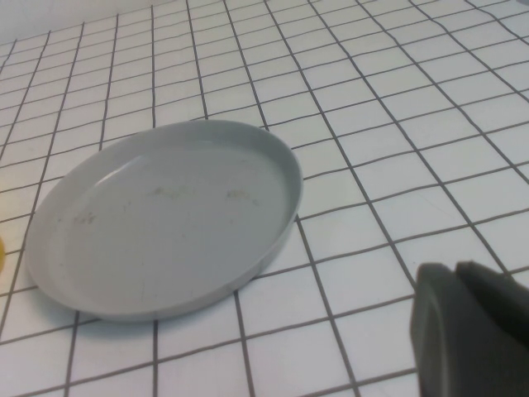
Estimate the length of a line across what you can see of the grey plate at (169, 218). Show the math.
Physical size: about 18.7 cm
Edges: (34, 279), (298, 165)
Size in the image = sqrt((298 - 34)^2 + (279 - 165)^2) = 288 px
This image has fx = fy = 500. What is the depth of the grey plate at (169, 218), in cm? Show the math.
Depth = focal length * physical size / size in the image = 500 * 18.7 / 288 = 32.5 cm
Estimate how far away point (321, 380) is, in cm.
24.8
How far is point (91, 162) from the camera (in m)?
0.40
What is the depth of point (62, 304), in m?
0.29
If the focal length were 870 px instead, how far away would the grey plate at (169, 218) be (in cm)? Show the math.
Depth = focal length * physical size / size in the image = 870 * 18.7 / 288 = 56.5 cm
